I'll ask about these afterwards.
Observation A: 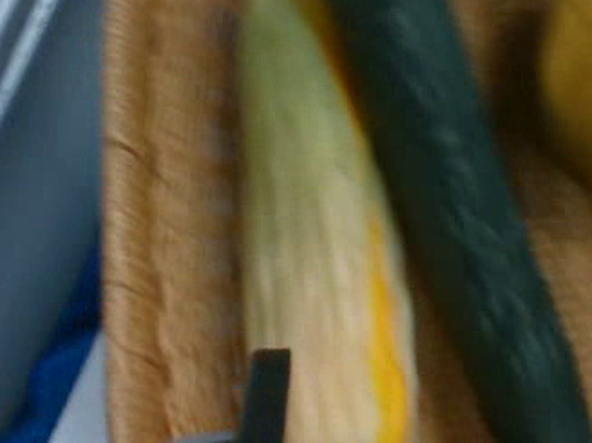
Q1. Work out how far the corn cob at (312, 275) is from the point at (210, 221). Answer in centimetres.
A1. About 5.9 centimeters

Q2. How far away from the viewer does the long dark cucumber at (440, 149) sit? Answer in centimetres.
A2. About 33.8 centimeters

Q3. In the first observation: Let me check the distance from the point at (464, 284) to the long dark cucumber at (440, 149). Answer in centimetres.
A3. About 4.3 centimeters

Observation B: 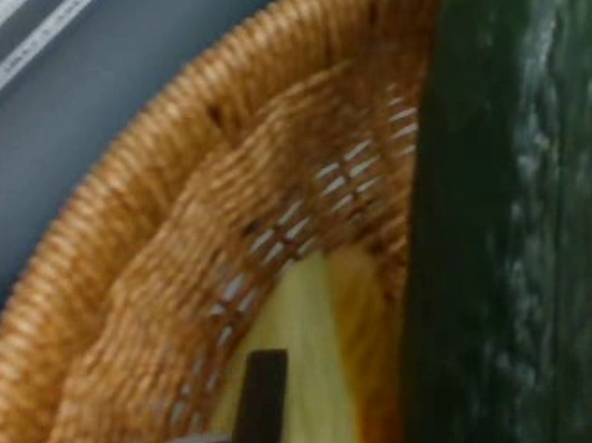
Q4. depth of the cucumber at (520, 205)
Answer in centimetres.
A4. About 19.1 centimeters

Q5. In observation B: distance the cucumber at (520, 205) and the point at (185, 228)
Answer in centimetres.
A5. About 8.7 centimeters

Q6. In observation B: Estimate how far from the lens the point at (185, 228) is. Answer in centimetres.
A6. About 24.9 centimeters

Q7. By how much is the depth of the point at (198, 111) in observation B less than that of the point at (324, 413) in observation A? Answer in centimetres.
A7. 10.6 centimeters

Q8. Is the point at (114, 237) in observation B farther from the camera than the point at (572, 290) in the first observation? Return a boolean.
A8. False

